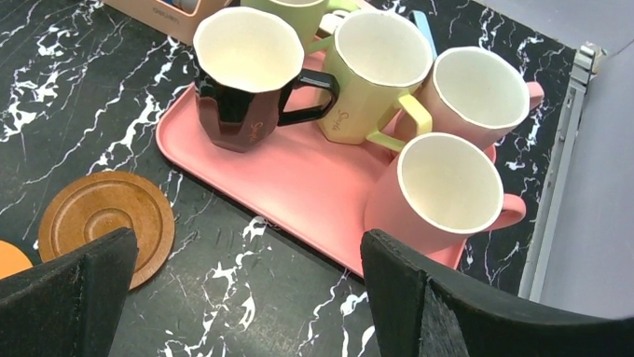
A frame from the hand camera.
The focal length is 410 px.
[request] In this image, how far are the gripper's fingertips from the pink tray @ column 291, row 186? Report lengths in millimetres. A rough figure will do.
[reply] 239 mm.
